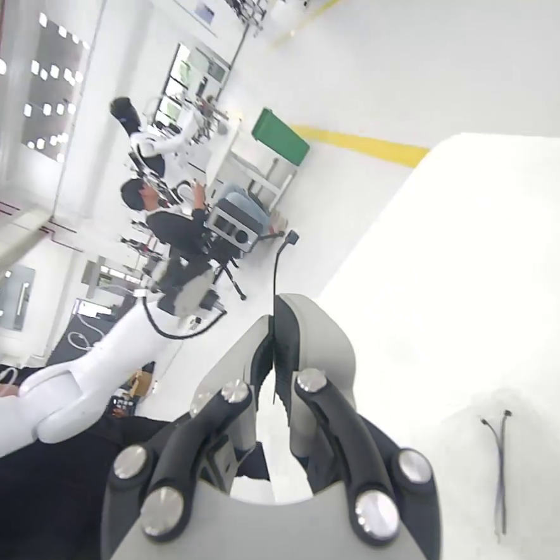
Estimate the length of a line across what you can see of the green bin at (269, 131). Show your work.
True span ≈ 49.1 cm
Edges: (257, 121), (306, 153)
Span in pixels = √((306 - 257)² + (153 - 121)²) = 59 px
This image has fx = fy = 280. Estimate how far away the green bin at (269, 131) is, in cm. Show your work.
Distance = focal length × true span / span in pixels = 280 × 49.1 / 59 = 233.0 cm
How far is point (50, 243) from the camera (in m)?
5.69
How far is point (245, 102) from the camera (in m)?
4.62
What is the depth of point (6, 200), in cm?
550.4
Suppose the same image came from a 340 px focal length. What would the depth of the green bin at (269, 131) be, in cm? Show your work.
Distance = focal length × true span / span in pixels = 340 × 49.1 / 59 = 282.9 cm
